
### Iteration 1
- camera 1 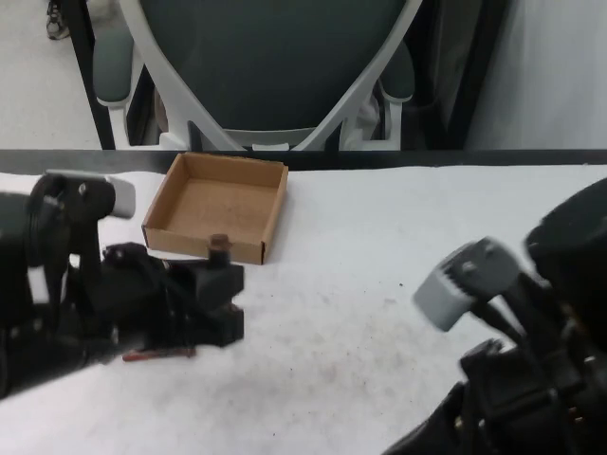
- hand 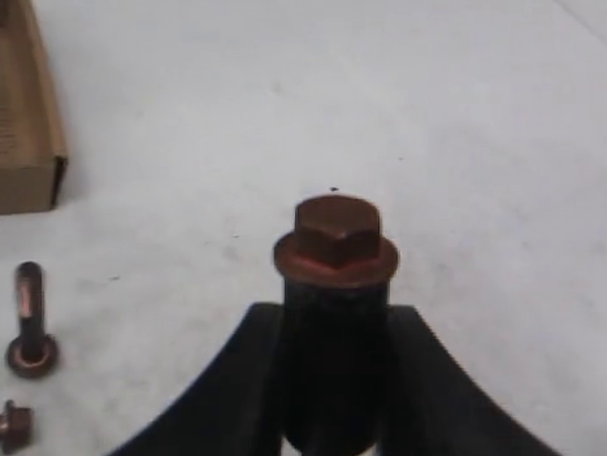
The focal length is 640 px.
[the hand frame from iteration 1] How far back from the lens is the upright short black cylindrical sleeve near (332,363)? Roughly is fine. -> ~10 cm

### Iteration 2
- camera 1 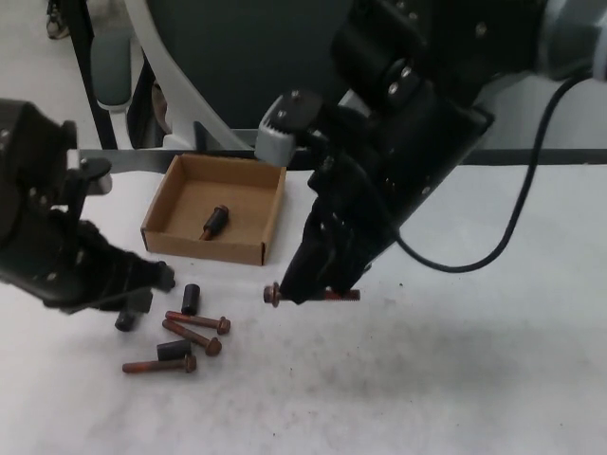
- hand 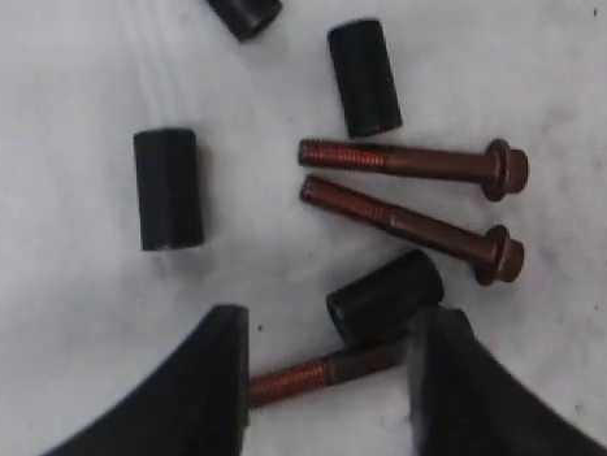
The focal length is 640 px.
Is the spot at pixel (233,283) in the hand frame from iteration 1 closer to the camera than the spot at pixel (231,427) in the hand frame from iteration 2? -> no
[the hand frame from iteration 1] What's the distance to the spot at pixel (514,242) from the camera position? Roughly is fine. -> ~42 cm
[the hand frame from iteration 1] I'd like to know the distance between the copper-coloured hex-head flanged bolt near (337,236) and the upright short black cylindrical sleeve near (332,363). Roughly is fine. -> ~2 cm
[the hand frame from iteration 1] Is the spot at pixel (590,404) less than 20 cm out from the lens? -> no
